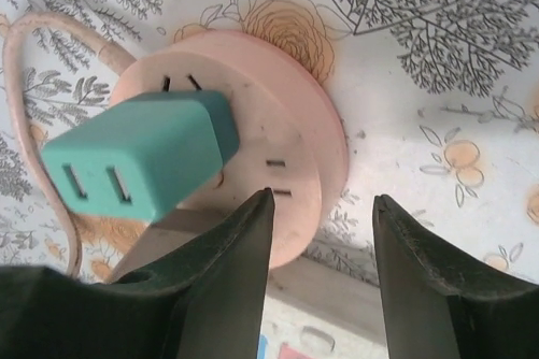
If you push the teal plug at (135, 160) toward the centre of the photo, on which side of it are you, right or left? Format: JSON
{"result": "left"}
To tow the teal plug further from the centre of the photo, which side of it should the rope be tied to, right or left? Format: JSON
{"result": "left"}
